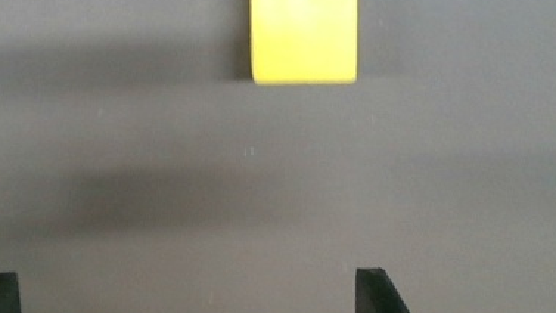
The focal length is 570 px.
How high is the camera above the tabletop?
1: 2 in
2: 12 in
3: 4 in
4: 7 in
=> 2
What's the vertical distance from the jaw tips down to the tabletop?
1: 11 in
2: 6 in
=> 2
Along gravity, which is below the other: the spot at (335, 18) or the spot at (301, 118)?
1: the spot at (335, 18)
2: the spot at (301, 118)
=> 2
